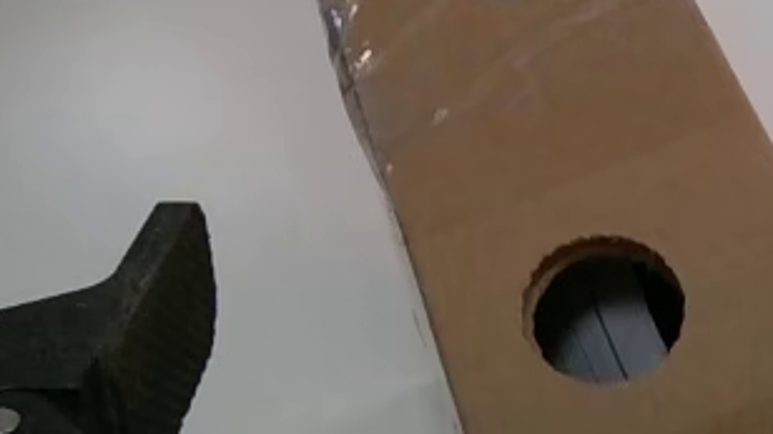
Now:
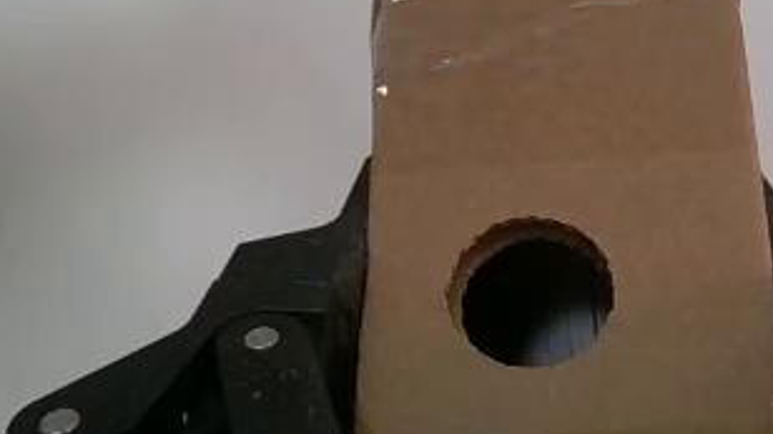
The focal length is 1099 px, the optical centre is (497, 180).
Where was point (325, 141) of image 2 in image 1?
[265, 17]
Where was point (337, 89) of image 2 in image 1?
out of view
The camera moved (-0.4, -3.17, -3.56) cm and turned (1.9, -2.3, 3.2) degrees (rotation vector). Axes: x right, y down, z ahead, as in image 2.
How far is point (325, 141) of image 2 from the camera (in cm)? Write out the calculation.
In image 1: (265, 17)
Lens distortion: small
With the camera's turn undone = (265, 17) rotated by (-1.9, 2.3, -3.2) degrees = (304, 67)
Disparity in y = 67 - 141 = -74 px
Pixels from centre = 67 - 180 = -113 px
Depth = (focal length * move down - pixels from centre * move ahead) / disparity = (1099 * (-3.17) - (-113) * (-3.56)) / (-74) = (-3483.83 - 402.28) / (-74) = -3886.11 / (-74) = 52.5 cm
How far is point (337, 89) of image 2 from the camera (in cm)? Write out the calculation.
In image 1: out of view, so can't triangulate
Estimated depth ~ 53.2 cm
